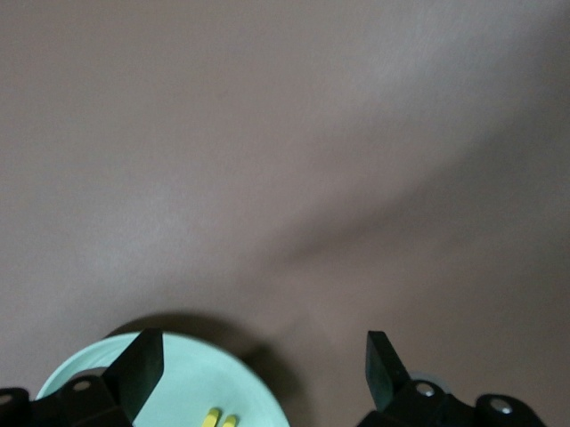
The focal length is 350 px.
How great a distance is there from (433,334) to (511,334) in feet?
0.189

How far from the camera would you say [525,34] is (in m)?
0.231

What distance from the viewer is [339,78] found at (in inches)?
9.35

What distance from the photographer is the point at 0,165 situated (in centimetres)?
25.2

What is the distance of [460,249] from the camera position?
0.248m

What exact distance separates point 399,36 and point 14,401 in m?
0.269

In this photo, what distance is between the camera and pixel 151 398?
263mm

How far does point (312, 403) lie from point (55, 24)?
333mm

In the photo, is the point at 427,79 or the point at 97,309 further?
the point at 97,309

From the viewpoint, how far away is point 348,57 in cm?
23.6

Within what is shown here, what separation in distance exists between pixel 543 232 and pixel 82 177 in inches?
13.24

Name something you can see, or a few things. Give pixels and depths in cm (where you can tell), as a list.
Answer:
- green plate [187, 383]: 26.1 cm
- yellow letter [211, 419]

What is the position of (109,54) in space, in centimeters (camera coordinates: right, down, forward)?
(-12.5, -11.4, 24.0)

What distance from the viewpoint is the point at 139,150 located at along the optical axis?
0.812 ft

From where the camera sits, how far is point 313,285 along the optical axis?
0.835 feet

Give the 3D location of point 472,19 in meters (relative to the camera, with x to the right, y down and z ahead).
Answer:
(0.125, -0.134, 0.231)

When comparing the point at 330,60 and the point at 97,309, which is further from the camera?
the point at 97,309
